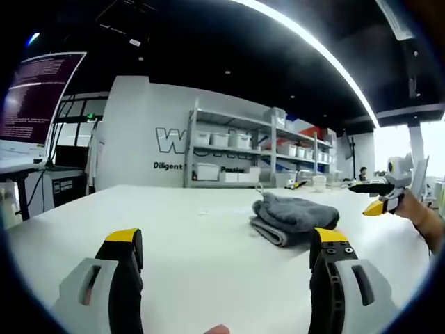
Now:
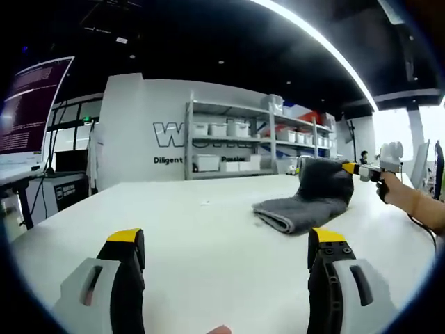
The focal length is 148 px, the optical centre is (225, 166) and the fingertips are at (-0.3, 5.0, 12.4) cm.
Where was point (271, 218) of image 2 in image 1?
[266, 230]
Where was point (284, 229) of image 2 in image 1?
[278, 242]
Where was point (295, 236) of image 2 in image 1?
[288, 249]
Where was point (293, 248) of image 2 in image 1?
[288, 261]
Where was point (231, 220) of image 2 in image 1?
[228, 231]
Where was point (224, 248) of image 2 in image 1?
[220, 257]
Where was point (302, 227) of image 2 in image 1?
[296, 240]
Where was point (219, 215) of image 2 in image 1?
[217, 225]
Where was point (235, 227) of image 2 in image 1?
[232, 238]
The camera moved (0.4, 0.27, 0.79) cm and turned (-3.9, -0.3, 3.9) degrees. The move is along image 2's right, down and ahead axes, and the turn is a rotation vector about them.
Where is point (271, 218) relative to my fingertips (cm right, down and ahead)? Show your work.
Match in image 1: (266, 230)
Lens distortion: small
Corrected for the turn = (266, 230) rotated by (3.9, 0.3, -3.9) degrees = (270, 216)
Parallax in y = 216 - 218 = -2 px, too small to triangulate
Depth: about 28.3 cm
Right of the camera: about 9.7 cm
Down from the camera: about 10.8 cm
From the fingertips = (right, down, depth) - fingertips = (9.7, 10.8, 28.3) - (-0.3, 5.0, 12.4) = (10.0, 5.8, 15.9) cm
Between the fingers? no
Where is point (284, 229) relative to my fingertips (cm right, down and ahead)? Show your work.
Match in image 1: (278, 242)
Lens distortion: too large to triangulate
Depth: about 23.2 cm
Right of the camera: about 10.7 cm
Down from the camera: about 11.5 cm
From the fingertips = (right, down, depth) - fingertips = (10.7, 11.5, 23.2) - (-0.3, 5.0, 12.4) = (11.0, 6.5, 10.8) cm
Between the fingers? no
